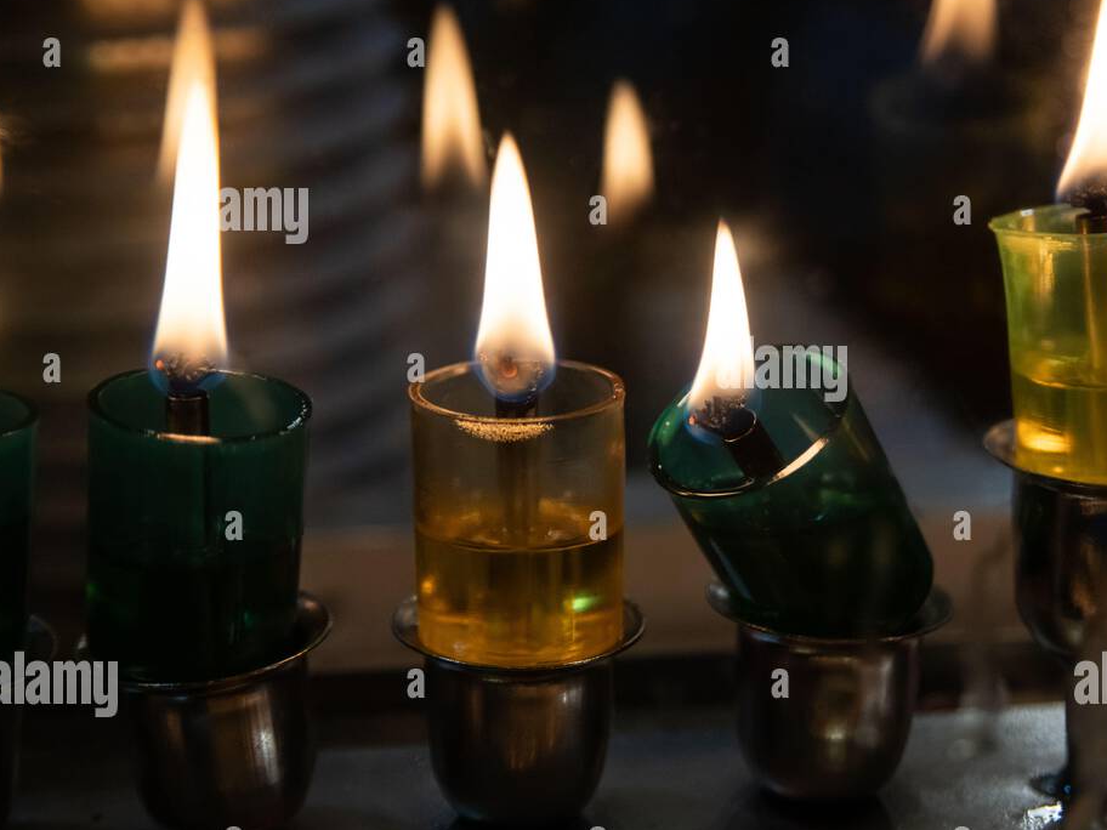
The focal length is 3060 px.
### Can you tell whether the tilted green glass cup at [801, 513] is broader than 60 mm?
No

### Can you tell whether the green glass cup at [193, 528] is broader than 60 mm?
No

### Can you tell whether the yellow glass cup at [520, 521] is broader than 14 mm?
Yes

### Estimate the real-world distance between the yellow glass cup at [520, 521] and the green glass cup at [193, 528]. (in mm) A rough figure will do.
52

